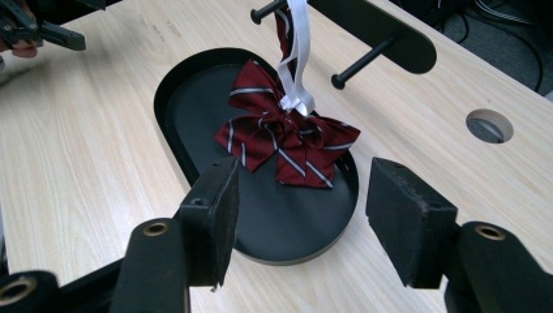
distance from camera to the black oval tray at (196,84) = 392 millimetres
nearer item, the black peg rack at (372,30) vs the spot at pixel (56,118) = the black peg rack at (372,30)
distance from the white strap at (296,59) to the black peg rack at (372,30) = 57 millimetres
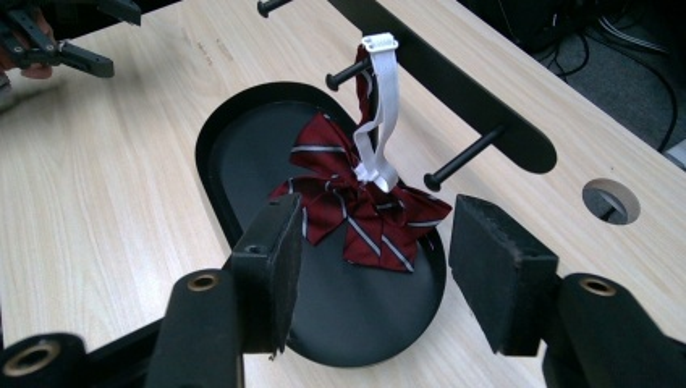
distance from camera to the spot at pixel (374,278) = 299 millimetres
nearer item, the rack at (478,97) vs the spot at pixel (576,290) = the spot at pixel (576,290)
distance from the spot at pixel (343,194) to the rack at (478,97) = 170 millimetres
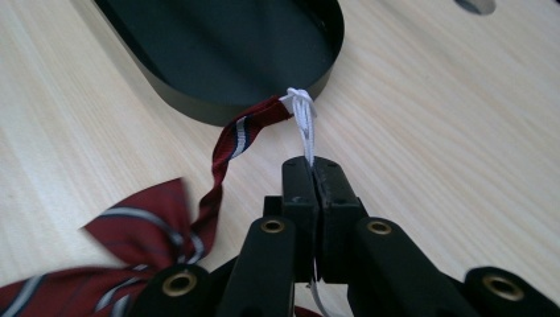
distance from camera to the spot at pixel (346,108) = 220 millimetres
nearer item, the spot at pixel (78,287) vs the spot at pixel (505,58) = the spot at pixel (78,287)
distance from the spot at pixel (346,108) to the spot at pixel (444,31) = 143 millimetres
